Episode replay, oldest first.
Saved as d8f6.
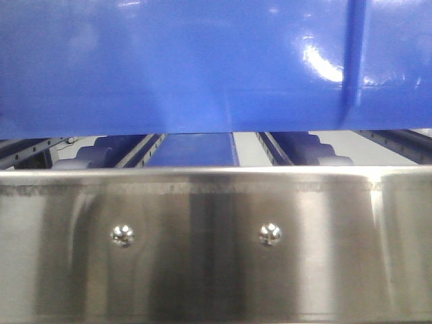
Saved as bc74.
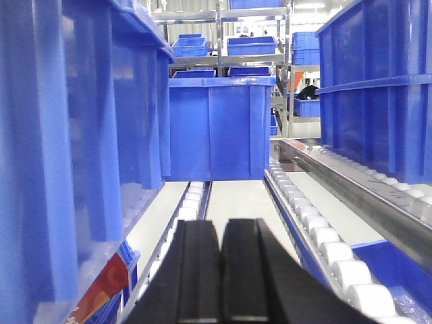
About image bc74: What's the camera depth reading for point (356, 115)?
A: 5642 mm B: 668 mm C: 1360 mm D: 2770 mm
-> B
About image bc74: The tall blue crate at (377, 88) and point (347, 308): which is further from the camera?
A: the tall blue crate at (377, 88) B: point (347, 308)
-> A
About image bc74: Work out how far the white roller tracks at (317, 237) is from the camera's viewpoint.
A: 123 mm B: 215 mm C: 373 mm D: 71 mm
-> C
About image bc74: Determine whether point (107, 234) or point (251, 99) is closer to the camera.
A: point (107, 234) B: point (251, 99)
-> A
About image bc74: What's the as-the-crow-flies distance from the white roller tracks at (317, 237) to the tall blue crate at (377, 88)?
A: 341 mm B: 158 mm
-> A
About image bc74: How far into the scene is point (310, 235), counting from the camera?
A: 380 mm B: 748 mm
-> A
